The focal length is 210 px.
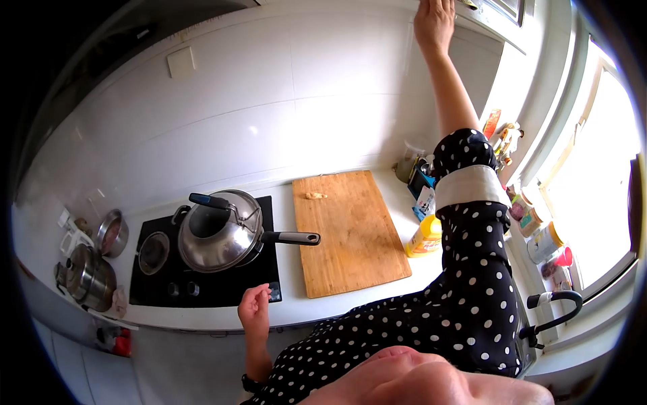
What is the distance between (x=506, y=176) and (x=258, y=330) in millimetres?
1171

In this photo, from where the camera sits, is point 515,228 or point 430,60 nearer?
point 430,60

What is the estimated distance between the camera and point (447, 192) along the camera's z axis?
25.3 centimetres

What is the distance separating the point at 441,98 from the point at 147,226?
121.0 centimetres

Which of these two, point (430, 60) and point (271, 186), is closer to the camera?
point (430, 60)

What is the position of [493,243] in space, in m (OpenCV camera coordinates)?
(0.184, 0.041, 0.172)

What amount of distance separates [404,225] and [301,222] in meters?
0.387

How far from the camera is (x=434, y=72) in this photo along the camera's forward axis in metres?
0.227

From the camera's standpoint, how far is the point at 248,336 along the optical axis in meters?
0.310

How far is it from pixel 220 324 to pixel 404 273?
650 millimetres

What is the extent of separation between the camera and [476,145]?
0.666ft

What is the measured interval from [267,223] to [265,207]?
8.8cm

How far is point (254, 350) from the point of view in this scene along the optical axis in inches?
11.93

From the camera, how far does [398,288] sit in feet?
1.990

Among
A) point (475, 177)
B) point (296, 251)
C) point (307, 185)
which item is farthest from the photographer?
point (307, 185)

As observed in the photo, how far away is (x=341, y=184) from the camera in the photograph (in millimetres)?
850

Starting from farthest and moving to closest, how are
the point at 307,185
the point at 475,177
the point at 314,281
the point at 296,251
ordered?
1. the point at 307,185
2. the point at 296,251
3. the point at 314,281
4. the point at 475,177

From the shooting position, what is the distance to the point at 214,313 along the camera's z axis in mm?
546

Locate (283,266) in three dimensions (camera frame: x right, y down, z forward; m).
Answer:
(-0.152, 0.206, 0.674)

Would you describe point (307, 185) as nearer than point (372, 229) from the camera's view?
No

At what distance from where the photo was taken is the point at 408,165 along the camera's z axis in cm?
88.8

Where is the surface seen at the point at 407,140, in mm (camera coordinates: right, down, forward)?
(336, -277, 795)

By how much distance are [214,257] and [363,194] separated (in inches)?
23.39
